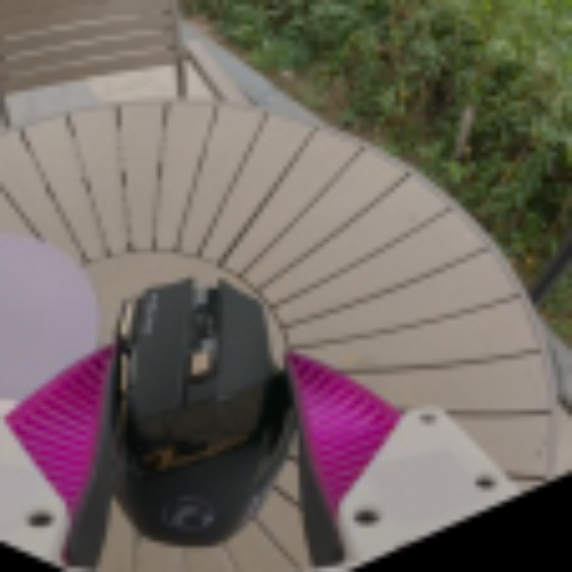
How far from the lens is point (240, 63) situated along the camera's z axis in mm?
2192

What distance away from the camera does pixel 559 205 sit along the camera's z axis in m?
1.358

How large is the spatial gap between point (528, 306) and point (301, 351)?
0.901ft

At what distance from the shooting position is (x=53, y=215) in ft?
1.441

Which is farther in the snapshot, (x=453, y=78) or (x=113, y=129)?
(x=453, y=78)

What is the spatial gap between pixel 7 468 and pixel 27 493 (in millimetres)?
11

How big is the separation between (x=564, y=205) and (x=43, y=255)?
156.2 centimetres

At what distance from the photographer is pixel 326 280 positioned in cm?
44.7

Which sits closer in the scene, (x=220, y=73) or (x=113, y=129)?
(x=113, y=129)

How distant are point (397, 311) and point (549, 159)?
1248mm

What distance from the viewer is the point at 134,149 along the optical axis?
20.45 inches

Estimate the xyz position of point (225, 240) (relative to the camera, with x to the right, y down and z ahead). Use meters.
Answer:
(-0.063, -0.047, 0.457)

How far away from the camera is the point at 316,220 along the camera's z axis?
493mm

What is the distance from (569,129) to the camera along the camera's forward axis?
1.197 metres

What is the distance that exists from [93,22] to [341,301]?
2.908ft

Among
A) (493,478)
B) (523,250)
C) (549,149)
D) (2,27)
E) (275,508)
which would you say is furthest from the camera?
(523,250)

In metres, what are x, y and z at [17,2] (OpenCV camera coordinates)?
(-0.603, -0.627, 0.718)

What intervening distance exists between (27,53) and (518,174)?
1.576 m

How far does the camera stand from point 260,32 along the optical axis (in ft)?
6.972

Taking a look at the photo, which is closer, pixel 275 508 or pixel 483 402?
pixel 275 508

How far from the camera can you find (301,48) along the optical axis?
2.055 metres

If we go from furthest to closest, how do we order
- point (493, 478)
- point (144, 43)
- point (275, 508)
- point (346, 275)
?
point (144, 43) > point (346, 275) > point (275, 508) > point (493, 478)

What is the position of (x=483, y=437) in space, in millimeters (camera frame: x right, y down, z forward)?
(186, 149, 364)
